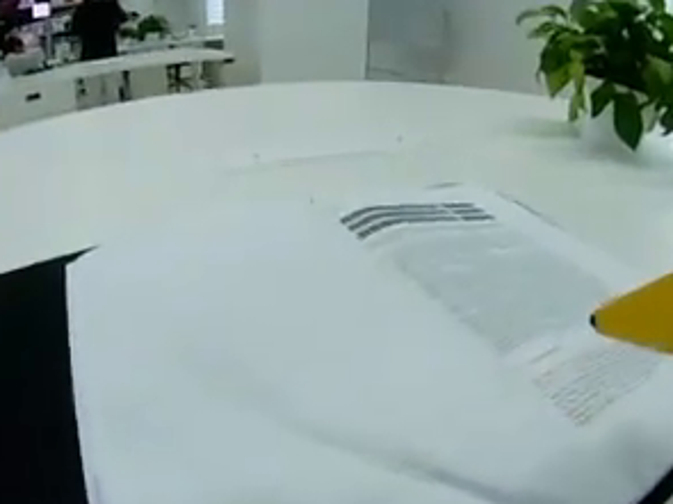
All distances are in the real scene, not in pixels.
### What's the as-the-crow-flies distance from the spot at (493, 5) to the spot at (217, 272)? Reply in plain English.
Going straight from the spot at (493, 5) to the spot at (217, 272) covers 3089 mm.

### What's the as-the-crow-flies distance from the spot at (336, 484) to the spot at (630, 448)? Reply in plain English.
Going straight from the spot at (336, 484) to the spot at (630, 448) covers 127 mm.

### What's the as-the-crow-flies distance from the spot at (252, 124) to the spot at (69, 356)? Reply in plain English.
Going straight from the spot at (252, 124) to the spot at (69, 356) covers 503 mm.

